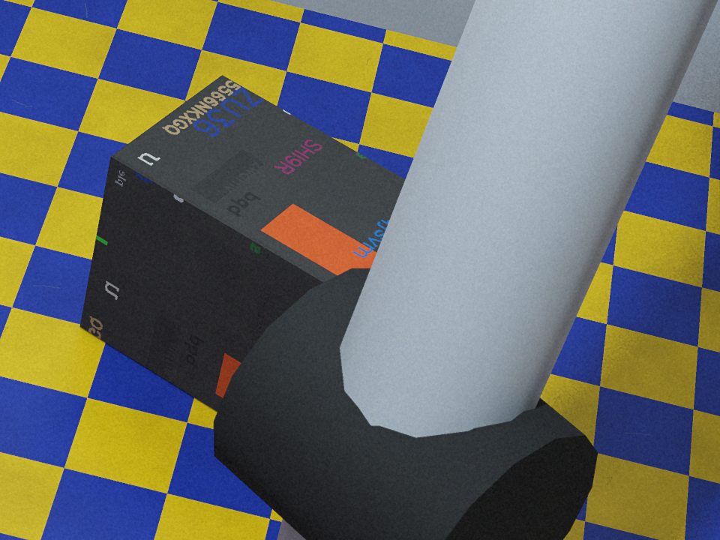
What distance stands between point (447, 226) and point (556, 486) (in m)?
0.087

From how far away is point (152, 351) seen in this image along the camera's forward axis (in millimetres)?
947

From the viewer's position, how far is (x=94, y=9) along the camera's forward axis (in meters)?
1.107

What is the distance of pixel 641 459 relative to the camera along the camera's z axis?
97.0 centimetres

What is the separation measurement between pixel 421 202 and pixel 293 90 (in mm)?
454

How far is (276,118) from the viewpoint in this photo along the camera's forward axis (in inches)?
37.14

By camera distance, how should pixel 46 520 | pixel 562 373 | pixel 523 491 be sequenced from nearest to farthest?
1. pixel 523 491
2. pixel 46 520
3. pixel 562 373

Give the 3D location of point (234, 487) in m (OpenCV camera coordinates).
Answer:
(-0.043, 0.074, 0.918)

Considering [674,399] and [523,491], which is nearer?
[523,491]

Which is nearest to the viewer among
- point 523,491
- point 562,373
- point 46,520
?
point 523,491

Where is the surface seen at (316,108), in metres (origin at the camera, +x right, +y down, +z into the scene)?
(-0.017, -0.065, 1.087)

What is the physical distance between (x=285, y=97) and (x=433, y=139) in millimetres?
451

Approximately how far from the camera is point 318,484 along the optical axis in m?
0.678

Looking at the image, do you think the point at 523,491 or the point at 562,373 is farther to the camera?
the point at 562,373

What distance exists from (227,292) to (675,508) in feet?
0.588

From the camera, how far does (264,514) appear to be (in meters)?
0.911

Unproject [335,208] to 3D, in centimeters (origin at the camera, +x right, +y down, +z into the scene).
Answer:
(-0.8, -2.1, 91.3)

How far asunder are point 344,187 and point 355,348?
25.4 cm

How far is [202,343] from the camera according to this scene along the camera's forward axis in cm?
93.0

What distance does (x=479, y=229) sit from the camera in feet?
2.083

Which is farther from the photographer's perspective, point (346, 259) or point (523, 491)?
point (346, 259)

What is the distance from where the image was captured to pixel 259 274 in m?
0.899

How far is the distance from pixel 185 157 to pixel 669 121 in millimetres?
285
